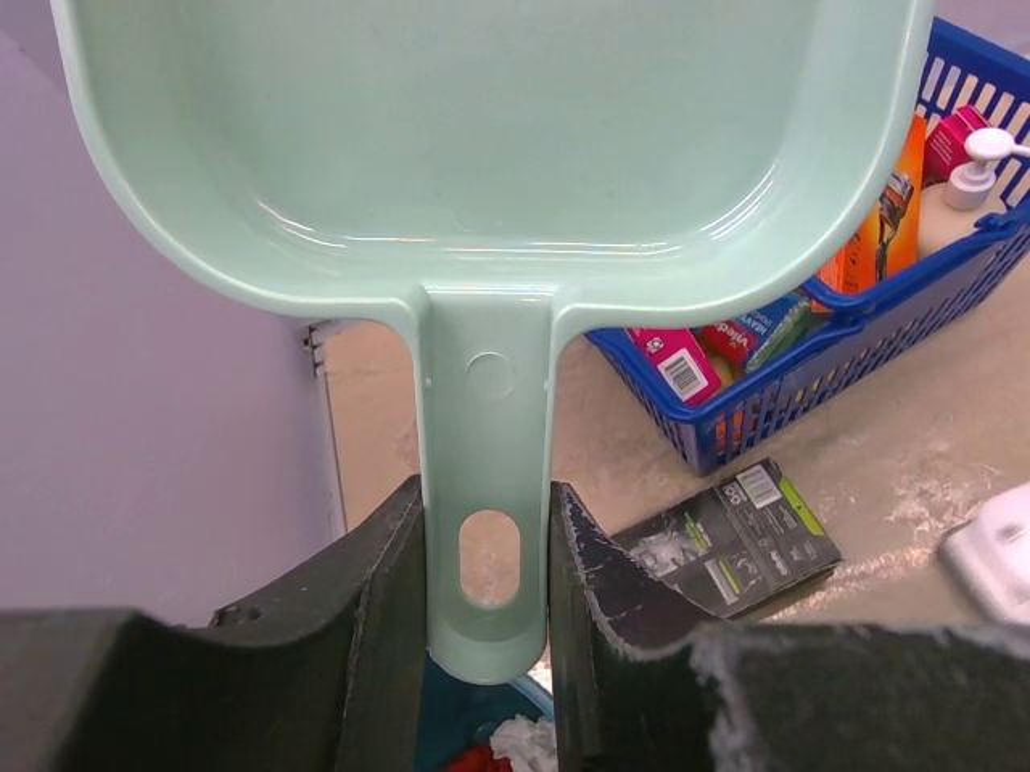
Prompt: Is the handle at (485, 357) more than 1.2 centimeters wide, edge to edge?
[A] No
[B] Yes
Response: B

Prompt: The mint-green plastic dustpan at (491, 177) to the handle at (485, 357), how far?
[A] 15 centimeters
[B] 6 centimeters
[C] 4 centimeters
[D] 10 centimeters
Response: C

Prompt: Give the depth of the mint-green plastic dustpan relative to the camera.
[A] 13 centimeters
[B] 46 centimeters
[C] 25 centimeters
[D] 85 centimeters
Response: A

